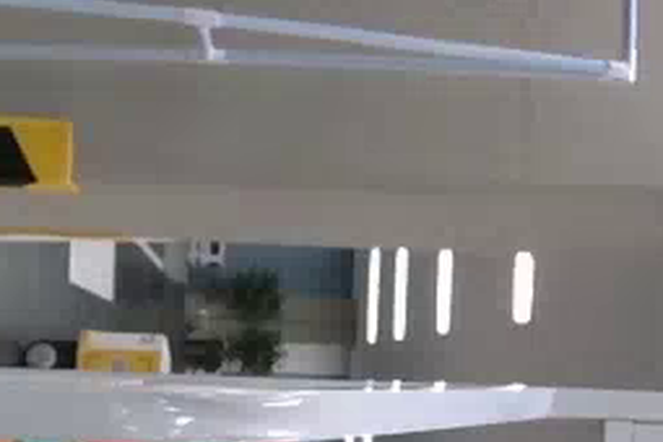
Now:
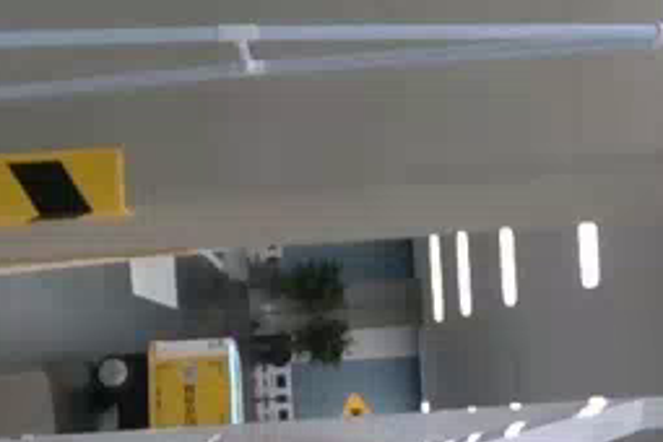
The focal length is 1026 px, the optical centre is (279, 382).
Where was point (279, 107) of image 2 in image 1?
[235, 100]
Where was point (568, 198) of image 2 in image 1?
[513, 222]
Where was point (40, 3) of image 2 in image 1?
out of view
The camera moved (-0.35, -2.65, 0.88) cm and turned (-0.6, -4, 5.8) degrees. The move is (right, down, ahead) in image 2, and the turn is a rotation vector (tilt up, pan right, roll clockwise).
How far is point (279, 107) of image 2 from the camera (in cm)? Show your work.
Match in image 1: (235, 100)
Lens distortion: small
Corrected for the turn = (235, 100) rotated by (0.6, 4, -5.8) degrees = (278, 91)
Disparity in y = 91 - 107 = -16 px
Pixels from centre = 91 - 382 = -291 px
Depth = (focal length * move down - pixels from centre * move ahead) / disparity = (1026 * (-2.65) - (-291) * 0.88) / (-16) = (-2718.9 - (-256.08)) / (-16) = -2462.82 / (-16) = 153.9 cm
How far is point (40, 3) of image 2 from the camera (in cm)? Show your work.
Match in image 1: out of view, so can't triangulate
Depth ≈ 156.2 cm
